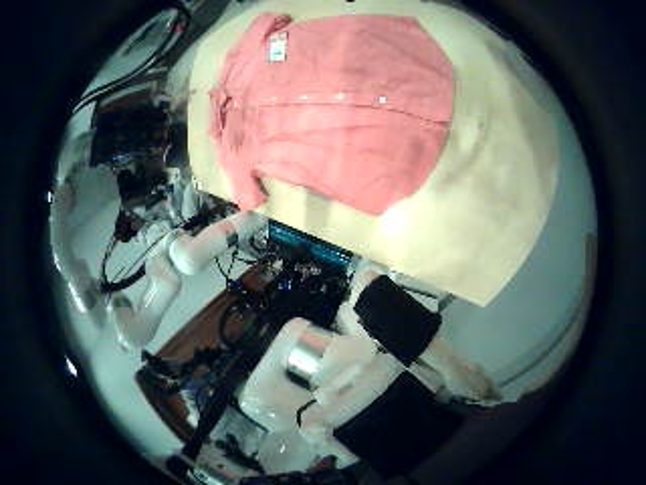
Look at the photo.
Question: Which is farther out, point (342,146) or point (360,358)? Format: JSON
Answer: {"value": "point (342,146)"}

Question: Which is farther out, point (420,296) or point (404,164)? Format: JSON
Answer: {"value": "point (420,296)"}

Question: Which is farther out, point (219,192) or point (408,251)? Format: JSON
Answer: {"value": "point (219,192)"}

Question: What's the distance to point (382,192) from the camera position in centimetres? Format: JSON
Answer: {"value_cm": 27.2}

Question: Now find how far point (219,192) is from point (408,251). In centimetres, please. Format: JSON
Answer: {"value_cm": 66.6}

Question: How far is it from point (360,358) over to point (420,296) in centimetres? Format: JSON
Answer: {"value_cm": 116.1}

